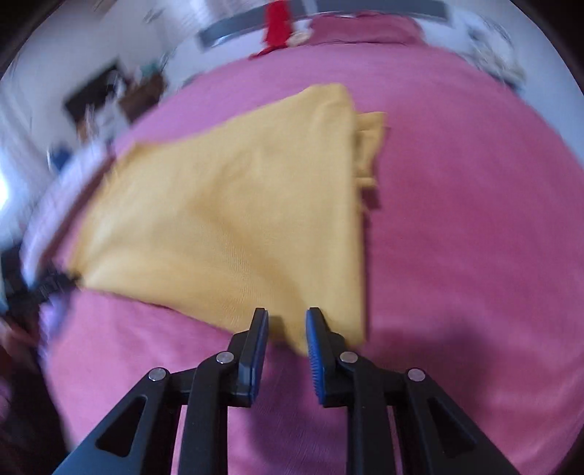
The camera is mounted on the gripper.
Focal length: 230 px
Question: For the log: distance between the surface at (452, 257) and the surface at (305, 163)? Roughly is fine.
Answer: 13 centimetres

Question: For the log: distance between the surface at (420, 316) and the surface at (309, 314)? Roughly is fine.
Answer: 6 centimetres

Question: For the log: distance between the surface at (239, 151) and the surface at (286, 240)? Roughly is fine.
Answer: 12 centimetres

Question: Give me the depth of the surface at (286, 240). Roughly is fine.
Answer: 14 centimetres

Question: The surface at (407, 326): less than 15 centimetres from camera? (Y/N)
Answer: Y

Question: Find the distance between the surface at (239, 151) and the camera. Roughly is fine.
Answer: 20 centimetres

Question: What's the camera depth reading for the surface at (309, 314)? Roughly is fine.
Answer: 10 centimetres

